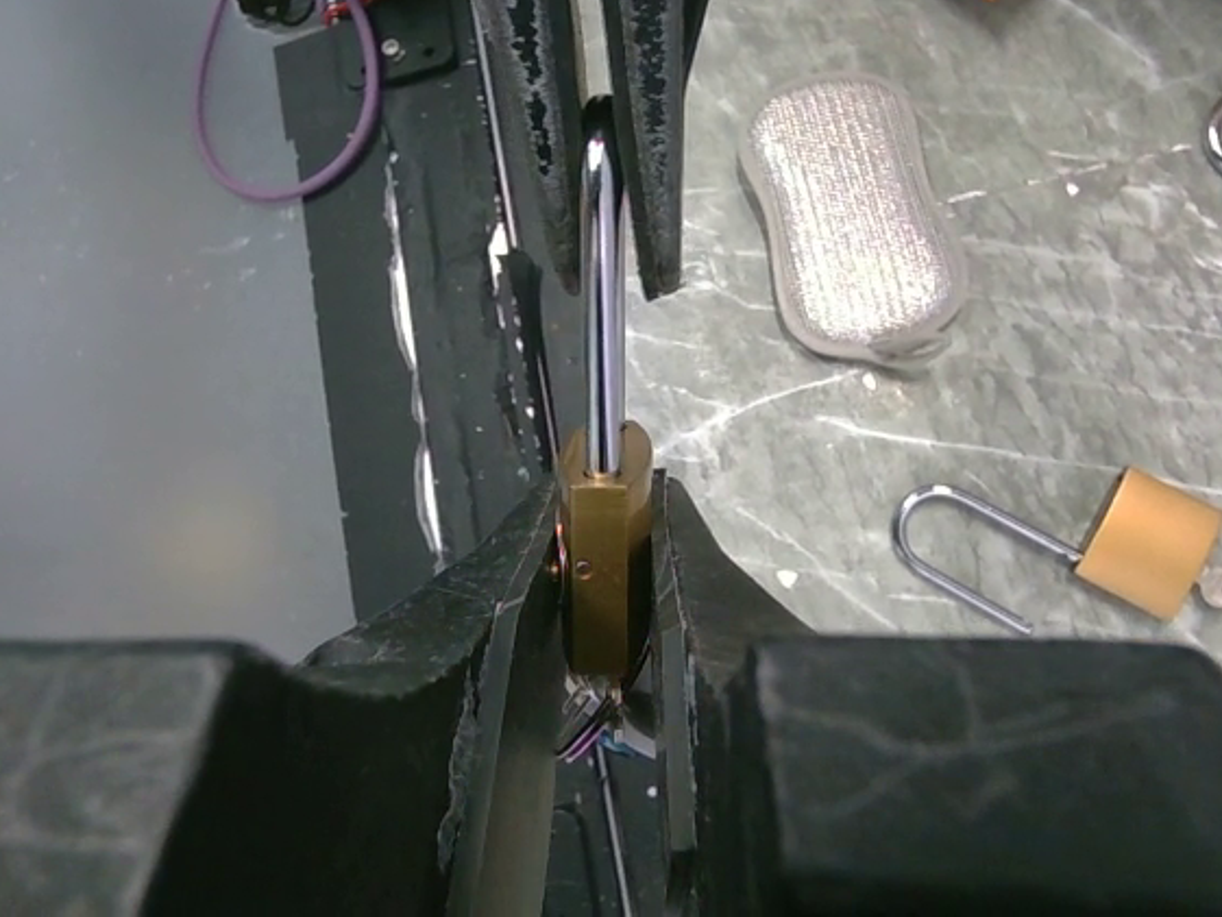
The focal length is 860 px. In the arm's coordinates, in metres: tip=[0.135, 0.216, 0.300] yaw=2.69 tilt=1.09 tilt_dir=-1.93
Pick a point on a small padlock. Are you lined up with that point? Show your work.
Small padlock: at (1151, 541)
Where the gripper would land if lowered straight down: (610, 495)
Error right in the picture ≈ 0.187 m
Error up in the picture ≈ 0.000 m
Picture right, in the arm's axes = (cos(yaw), sin(yaw)) = (cos(2.69), sin(2.69)) = (-0.900, 0.436)
Picture up, in the arm's axes = (-sin(yaw), cos(yaw)) = (-0.436, -0.900)
Move = error right * picture right + error up * picture up = 0.187 * (-0.900, 0.436) + 0.000 * (-0.436, -0.900) = (-0.168, 0.082) m
Target = tip + move = (0.135, 0.216) + (-0.168, 0.082) = (-0.033, 0.298) m
Length of the move = sqrt((-0.168)^2 + 0.082^2) = 0.187 m
Lined up (within 0.02 m)? 0.187 >= 0.02, so no
